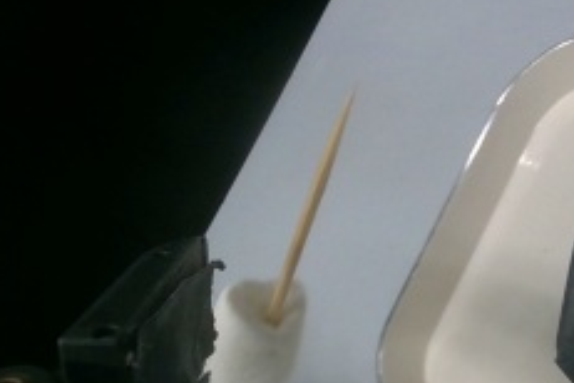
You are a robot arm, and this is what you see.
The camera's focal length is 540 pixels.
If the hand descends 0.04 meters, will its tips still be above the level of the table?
Yes.
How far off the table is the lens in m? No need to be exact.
0.15 meters.
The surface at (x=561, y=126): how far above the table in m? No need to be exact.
0.00 meters.
